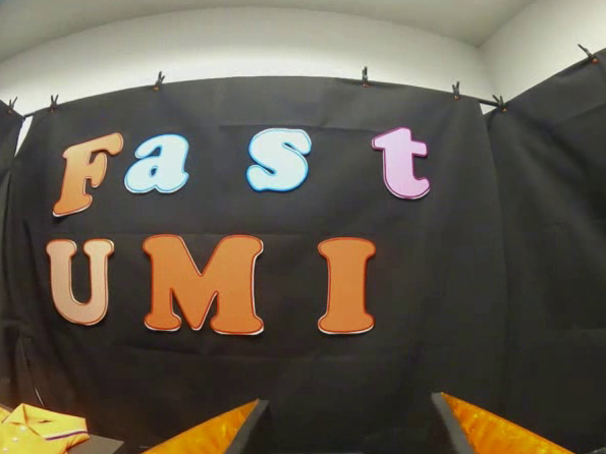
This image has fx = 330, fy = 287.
Find out if the surface at 167,47 is farther than 200 centimetres from the camera
Return a boolean. False
Measure how far the surface at 489,80 and the surface at 317,83 are from each other. Use centimeters. No need to be exact. Approximately 116 centimetres.
Please tell me the depth of the surface at 489,80 as seen from the camera. Use centimeters. No need to be exact. Approximately 153 centimetres.
Guess how far the surface at 601,180 is from the lens. Use centimeters. No need to be exact. Approximately 65 centimetres.
How far off is the surface at 181,213 from the surface at 441,178, in centimeters? No need to be exact. Approximately 87 centimetres.
Give me the range from the camera to the surface at 441,178. Use centimeters. No need to be exact. Approximately 106 centimetres.
How far away from the viewer does the surface at 317,83 sit, in centimeters? No need to be exact. Approximately 112 centimetres.
Tell me the distance between the camera and the surface at 447,181. Use centimeters. No need to be exact. Approximately 106 centimetres.
